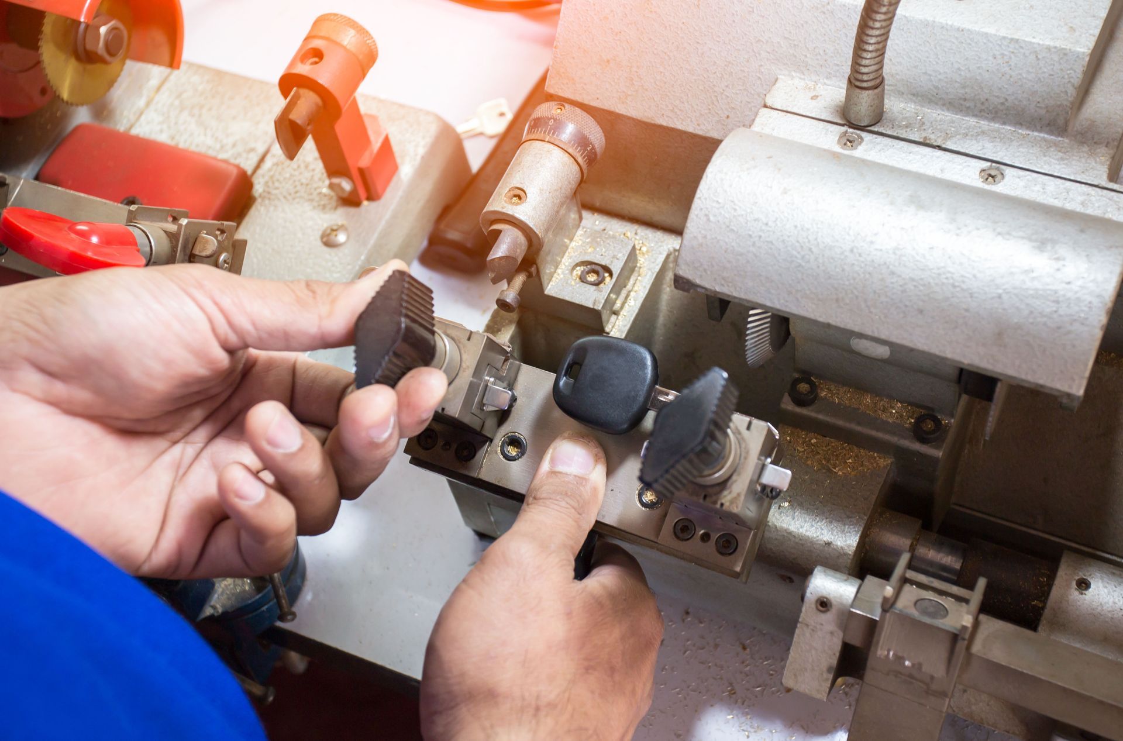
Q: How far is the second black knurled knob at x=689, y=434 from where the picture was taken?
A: 13 inches from the camera.
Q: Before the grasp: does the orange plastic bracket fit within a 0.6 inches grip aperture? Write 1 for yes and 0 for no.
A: 0
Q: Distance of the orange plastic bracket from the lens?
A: Estimated at 18 inches.
